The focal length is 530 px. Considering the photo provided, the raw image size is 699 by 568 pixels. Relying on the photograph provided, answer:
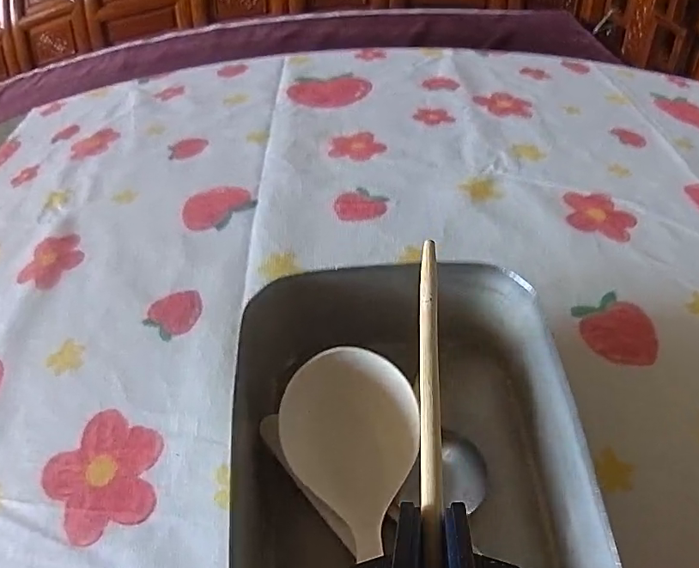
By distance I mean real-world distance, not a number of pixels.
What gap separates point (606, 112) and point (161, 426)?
0.468 meters

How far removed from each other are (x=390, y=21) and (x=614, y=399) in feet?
3.148

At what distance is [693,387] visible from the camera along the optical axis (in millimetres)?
234

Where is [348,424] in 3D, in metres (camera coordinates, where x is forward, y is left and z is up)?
(0.196, 0.001, -0.053)

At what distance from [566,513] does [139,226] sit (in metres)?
0.317

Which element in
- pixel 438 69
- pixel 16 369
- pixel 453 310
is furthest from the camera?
pixel 438 69

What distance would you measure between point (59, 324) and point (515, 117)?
0.390 metres

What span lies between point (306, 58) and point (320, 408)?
0.466 meters

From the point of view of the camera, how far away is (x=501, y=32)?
934 millimetres

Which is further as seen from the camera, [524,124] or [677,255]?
[524,124]

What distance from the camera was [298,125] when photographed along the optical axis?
0.434 meters

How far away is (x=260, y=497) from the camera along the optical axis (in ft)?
0.618

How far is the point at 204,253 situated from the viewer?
323 mm

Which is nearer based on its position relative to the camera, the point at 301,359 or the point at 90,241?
the point at 301,359

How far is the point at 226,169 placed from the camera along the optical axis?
391 mm

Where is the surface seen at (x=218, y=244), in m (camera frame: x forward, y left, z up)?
(0.328, 0.083, 0.027)

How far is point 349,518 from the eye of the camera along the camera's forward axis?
180 millimetres

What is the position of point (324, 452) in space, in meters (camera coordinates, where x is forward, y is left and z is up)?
(0.192, 0.010, -0.063)

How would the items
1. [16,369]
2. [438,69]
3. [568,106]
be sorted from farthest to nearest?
[438,69]
[568,106]
[16,369]

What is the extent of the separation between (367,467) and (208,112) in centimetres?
39.0

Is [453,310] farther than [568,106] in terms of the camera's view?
No

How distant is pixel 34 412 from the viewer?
249 millimetres

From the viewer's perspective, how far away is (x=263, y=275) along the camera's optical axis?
0.305m
